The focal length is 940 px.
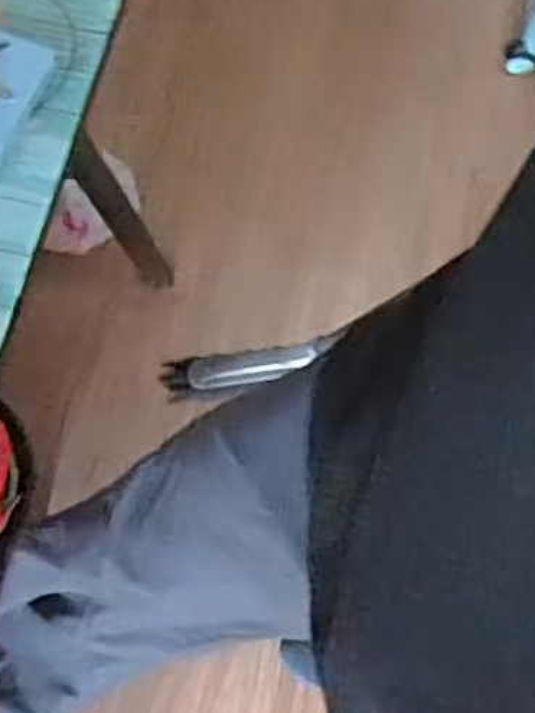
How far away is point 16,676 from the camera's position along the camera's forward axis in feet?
3.71

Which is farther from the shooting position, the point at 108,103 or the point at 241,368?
the point at 108,103

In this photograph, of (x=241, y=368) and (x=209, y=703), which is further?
(x=209, y=703)

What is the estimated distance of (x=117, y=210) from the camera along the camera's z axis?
134.1cm

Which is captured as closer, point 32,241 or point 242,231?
point 32,241

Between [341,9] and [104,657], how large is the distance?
1.46 metres

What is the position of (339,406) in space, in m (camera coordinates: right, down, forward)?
(0.038, 0.025, 0.524)

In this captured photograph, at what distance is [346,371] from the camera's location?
0.53m

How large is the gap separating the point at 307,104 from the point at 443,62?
312mm

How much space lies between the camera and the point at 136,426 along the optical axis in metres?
1.51

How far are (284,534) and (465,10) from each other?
5.396 ft

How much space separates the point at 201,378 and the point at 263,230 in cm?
87.7

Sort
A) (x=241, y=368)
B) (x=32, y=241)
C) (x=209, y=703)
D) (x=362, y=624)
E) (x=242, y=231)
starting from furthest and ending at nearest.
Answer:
1. (x=242, y=231)
2. (x=209, y=703)
3. (x=241, y=368)
4. (x=32, y=241)
5. (x=362, y=624)

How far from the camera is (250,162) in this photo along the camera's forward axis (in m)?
2.08

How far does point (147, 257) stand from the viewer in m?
1.49

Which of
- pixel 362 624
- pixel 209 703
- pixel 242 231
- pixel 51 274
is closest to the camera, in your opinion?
pixel 362 624

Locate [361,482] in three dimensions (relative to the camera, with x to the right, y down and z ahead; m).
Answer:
(0.044, 0.059, 0.471)

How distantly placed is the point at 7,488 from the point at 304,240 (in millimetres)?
1168

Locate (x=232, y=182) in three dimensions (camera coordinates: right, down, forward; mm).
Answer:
(-78, -392, 2090)

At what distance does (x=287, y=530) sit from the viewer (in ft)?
2.11

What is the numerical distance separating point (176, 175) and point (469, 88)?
68.3 cm

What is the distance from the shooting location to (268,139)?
207.2 centimetres

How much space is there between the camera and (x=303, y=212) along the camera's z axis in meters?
2.14
